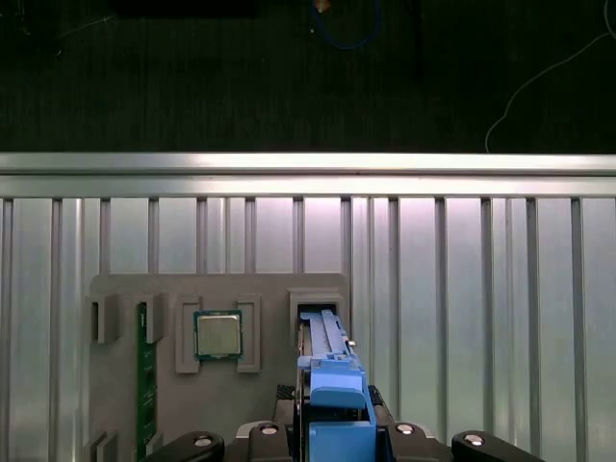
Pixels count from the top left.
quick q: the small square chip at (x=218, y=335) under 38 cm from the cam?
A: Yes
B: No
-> A
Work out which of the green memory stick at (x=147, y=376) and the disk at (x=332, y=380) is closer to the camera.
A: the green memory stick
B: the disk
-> B
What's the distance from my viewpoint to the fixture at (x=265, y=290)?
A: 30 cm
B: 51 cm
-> A
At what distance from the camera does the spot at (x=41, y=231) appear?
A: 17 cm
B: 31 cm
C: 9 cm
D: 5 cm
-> B
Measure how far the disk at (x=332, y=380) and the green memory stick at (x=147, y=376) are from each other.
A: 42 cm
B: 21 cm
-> B
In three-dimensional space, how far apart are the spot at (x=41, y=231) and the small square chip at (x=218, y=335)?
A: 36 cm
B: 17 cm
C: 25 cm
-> B
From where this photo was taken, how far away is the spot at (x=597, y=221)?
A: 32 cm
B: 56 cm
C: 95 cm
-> A
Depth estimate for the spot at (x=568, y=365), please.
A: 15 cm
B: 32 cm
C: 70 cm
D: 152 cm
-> B
